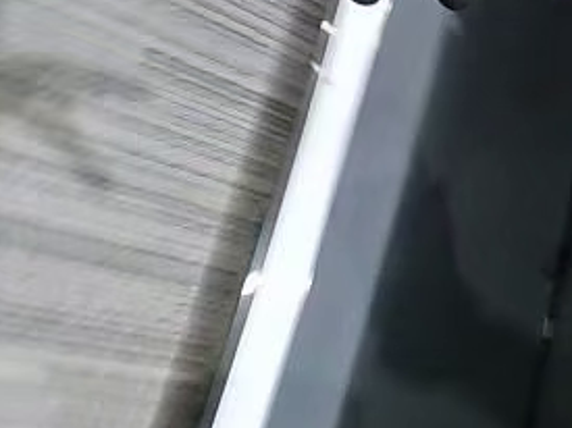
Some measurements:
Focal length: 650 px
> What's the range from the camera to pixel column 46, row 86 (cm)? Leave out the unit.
60.1
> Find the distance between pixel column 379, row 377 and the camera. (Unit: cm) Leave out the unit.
56.4
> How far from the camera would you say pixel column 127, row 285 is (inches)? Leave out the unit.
25.1
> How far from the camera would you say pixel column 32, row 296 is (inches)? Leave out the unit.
24.1
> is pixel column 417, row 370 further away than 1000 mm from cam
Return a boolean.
false
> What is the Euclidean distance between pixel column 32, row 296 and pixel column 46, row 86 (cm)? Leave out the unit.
17.2
